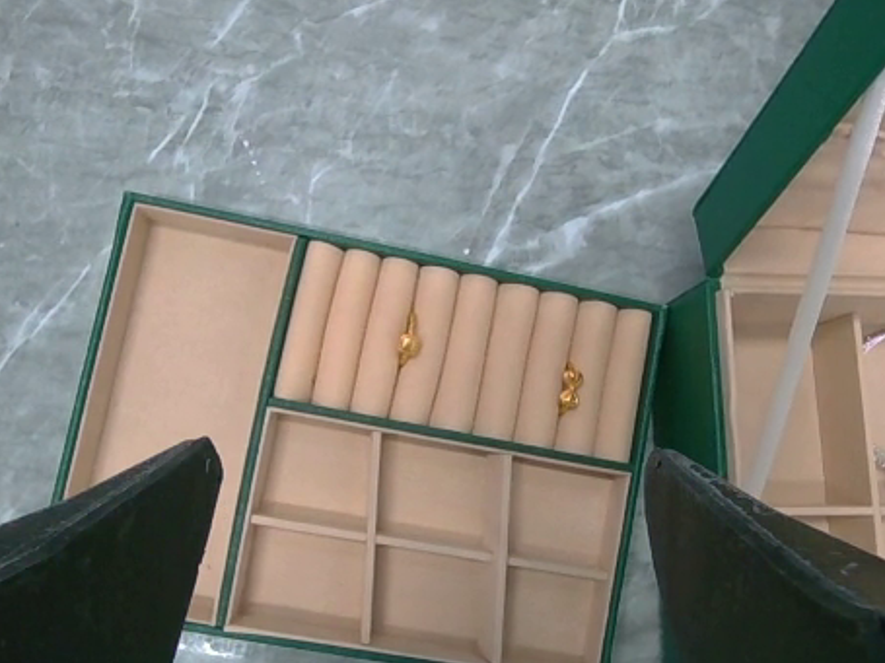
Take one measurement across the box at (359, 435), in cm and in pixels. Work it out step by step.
Physical size: about 15.4 cm
Opposite edges: (318, 648), (397, 249)
Apparent size = sqrt((397 - 318)^2 + (648 - 249)^2) = 407 px
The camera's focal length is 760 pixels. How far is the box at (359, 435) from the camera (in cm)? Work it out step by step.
Distance from the camera = focal length * physical size / apparent size = 760 * 15.4 / 407 = 28.8 cm
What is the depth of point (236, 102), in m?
0.315
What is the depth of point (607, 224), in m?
0.331
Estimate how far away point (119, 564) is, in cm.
10.8
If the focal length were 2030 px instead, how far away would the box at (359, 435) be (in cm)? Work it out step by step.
Distance from the camera = focal length * physical size / apparent size = 2030 * 15.4 / 407 = 76.8 cm
